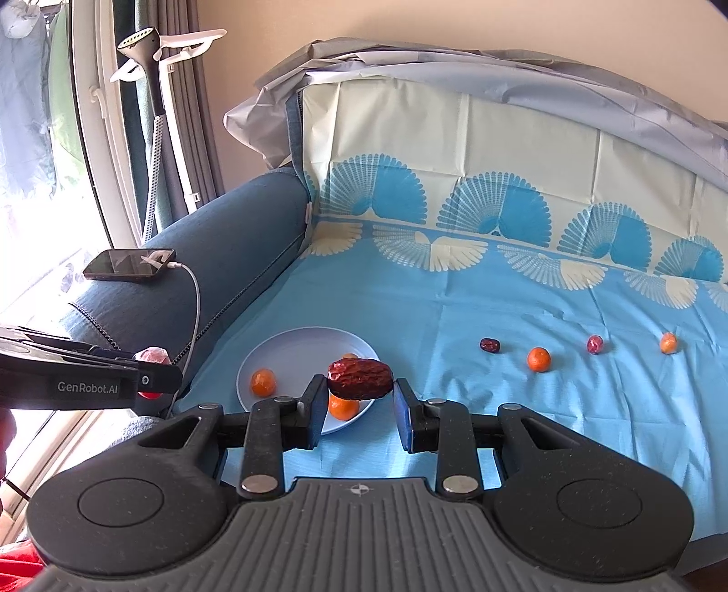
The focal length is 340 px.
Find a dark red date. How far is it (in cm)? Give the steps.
Position in the image: (360, 379)
Edge pixels: (328, 377), (393, 377)
Size in the image = 393 - 328 = 65 px
Real size ≈ 2.7 cm
Distance from the camera = focal length × real size / size in the image = 340 × 2.7 / 65 = 14.1 cm
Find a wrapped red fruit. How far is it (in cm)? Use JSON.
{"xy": [595, 344], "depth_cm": 46.7}
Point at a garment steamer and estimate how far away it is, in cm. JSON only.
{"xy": [146, 50], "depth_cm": 56.5}
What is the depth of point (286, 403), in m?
0.10
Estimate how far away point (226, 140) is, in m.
1.05
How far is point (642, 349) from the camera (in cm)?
45.7
